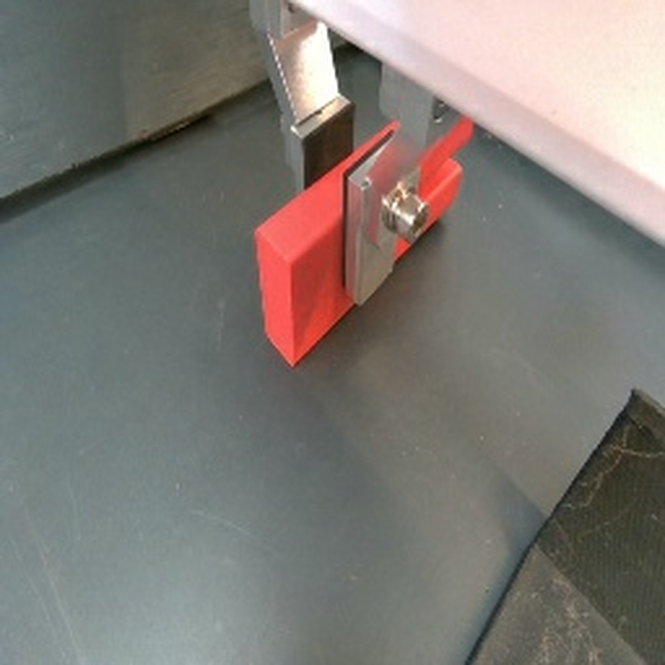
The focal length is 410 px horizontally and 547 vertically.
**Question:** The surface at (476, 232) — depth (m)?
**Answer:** 0.188m, roughly.

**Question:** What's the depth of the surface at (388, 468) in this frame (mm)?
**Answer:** Maybe 128mm.

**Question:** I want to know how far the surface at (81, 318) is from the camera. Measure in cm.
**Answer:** Looks like 15.0cm.

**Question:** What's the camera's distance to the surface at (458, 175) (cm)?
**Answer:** It's about 17.5cm away.

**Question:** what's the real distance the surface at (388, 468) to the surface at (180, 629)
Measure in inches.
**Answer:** About 2.6in, straight-line.

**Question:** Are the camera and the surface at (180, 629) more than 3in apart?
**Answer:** Yes

